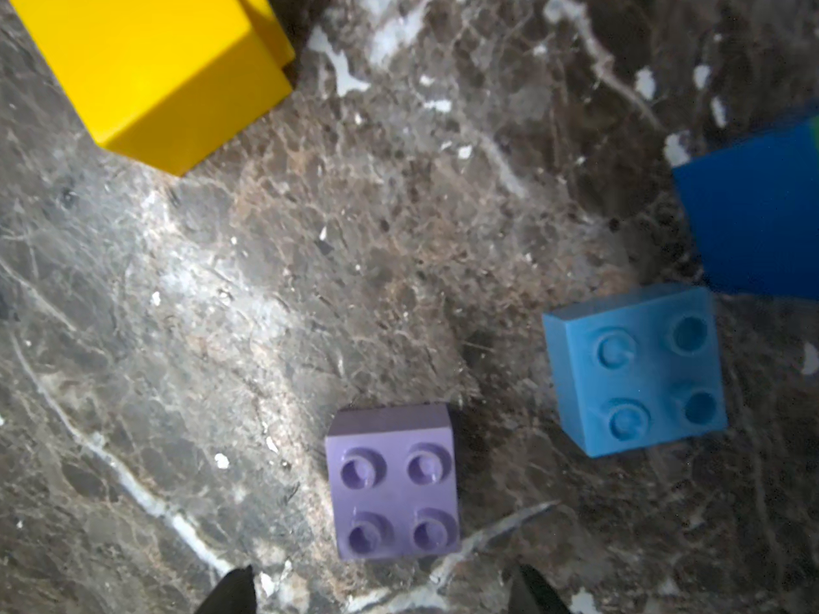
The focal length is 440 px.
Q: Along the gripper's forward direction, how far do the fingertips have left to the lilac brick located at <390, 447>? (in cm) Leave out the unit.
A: 2.3
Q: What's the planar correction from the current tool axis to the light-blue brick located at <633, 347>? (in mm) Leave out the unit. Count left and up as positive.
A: -57, 43
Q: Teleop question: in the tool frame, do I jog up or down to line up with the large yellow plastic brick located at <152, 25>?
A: up
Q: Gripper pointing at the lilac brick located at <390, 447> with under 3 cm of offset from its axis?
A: yes
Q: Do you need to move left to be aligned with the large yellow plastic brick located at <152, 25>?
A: yes
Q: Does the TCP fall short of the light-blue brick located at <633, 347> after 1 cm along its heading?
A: yes
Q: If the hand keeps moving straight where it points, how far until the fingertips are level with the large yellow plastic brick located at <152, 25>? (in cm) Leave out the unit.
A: 4.0
